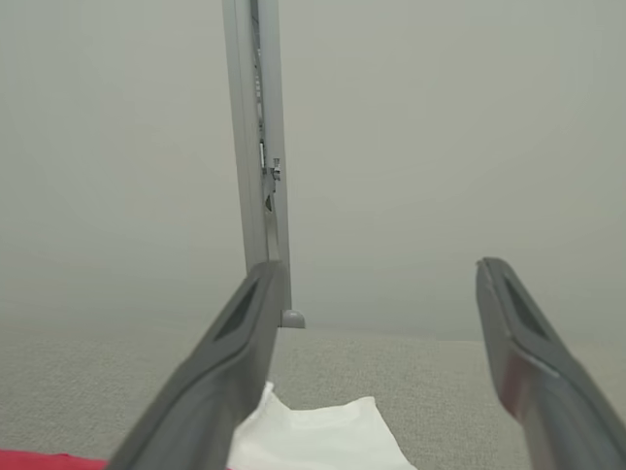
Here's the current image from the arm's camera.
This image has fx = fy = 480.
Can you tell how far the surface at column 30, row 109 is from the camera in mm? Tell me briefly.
Roughly 792 millimeters.
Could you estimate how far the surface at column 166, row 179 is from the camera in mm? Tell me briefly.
Close to 773 millimeters.
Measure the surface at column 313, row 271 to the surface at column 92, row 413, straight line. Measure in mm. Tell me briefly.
440 millimeters
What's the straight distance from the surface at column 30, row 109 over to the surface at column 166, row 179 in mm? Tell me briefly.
Roughly 237 millimeters in a straight line.
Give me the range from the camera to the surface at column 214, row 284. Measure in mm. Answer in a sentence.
That's 809 millimeters.
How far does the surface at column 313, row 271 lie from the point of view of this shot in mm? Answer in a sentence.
That's 776 millimeters.
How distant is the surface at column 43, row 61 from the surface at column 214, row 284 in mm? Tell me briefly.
Just about 419 millimeters.
